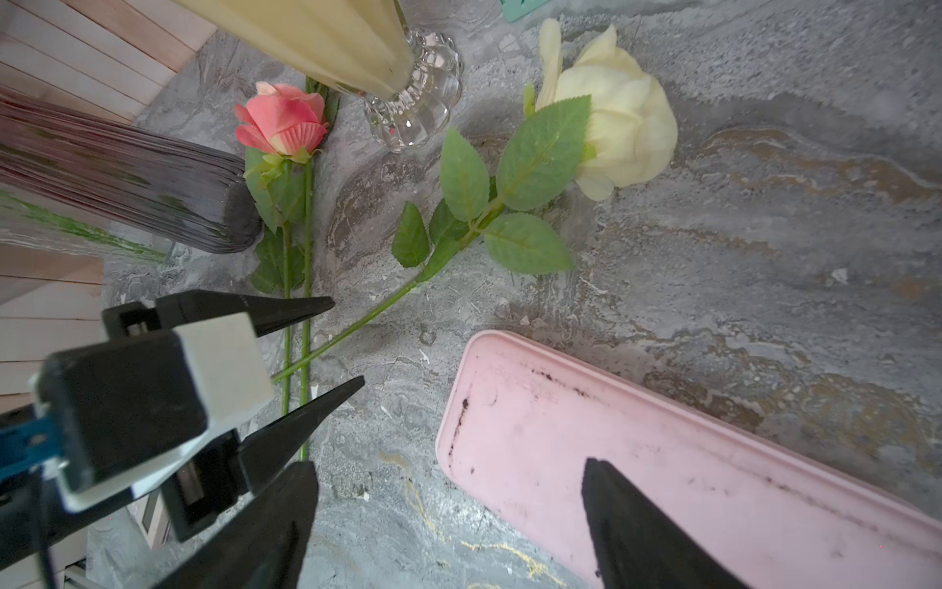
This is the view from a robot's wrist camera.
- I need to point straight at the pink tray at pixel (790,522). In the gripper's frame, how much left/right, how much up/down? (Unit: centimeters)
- right: 13.2 cm and down: 4.5 cm
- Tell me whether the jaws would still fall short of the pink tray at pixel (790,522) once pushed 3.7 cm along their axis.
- no
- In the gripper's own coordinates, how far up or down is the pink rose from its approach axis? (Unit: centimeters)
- up: 8.5 cm
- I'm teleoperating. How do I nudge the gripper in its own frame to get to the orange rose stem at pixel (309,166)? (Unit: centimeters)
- left: 14.4 cm, up: 4.4 cm and forward: 27.9 cm
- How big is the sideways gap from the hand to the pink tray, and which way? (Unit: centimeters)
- right: 13.2 cm
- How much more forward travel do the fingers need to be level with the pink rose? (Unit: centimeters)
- 24.5 cm
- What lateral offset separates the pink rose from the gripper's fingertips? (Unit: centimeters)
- left: 14.6 cm
